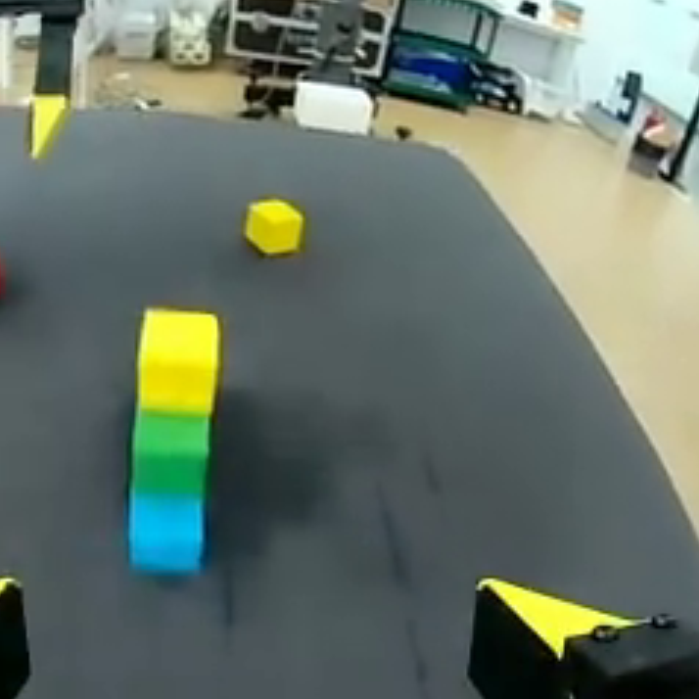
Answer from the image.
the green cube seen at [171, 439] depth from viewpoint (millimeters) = 249
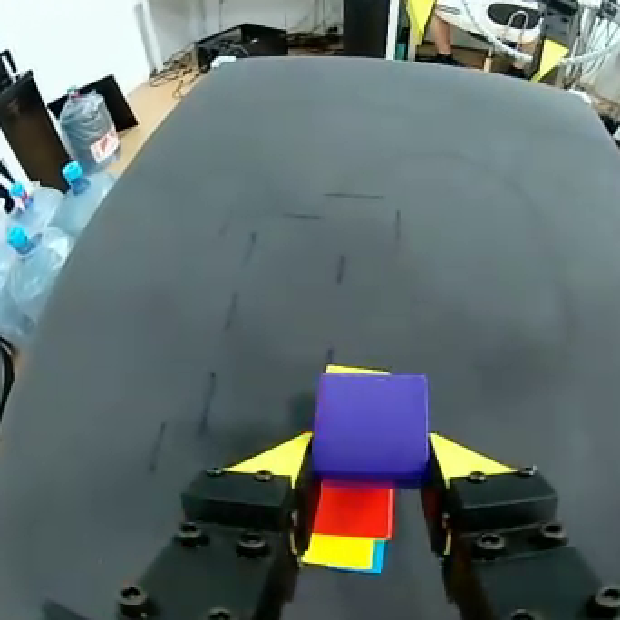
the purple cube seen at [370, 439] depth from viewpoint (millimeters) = 99
